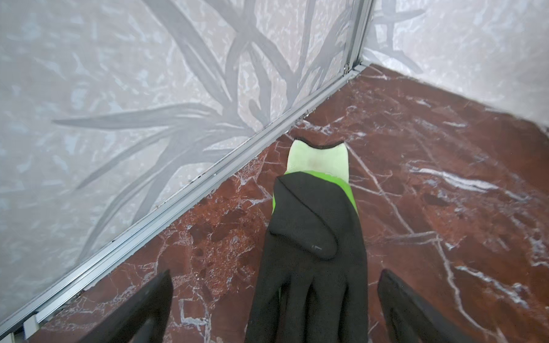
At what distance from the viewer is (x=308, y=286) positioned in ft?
0.595

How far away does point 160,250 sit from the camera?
225mm

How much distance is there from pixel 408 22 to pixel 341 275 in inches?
17.80

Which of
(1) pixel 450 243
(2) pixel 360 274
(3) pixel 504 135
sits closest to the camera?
(2) pixel 360 274

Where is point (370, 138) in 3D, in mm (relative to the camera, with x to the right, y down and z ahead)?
(145, -48, 312)

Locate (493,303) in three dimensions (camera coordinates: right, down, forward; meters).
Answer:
(0.197, 0.111, 0.187)

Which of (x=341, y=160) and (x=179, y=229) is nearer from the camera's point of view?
(x=179, y=229)

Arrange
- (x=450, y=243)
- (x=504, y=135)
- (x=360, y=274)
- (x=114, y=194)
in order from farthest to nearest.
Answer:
(x=504, y=135), (x=114, y=194), (x=450, y=243), (x=360, y=274)

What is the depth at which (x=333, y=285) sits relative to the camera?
0.183 metres

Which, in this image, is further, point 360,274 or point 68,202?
point 68,202

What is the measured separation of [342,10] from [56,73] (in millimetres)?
438

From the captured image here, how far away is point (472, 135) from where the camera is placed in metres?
0.307

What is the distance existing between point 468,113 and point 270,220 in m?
0.369

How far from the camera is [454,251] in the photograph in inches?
8.42

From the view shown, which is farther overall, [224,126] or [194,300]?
[224,126]

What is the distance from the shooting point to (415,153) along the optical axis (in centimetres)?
29.1

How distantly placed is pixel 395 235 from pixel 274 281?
0.140 meters

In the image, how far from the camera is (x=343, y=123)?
0.332m

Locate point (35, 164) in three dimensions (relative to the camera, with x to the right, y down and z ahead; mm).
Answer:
(-222, -6, 192)

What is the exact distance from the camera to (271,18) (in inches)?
11.39

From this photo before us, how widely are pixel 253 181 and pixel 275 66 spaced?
0.193 meters

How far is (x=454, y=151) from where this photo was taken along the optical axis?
291 mm

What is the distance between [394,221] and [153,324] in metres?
0.238
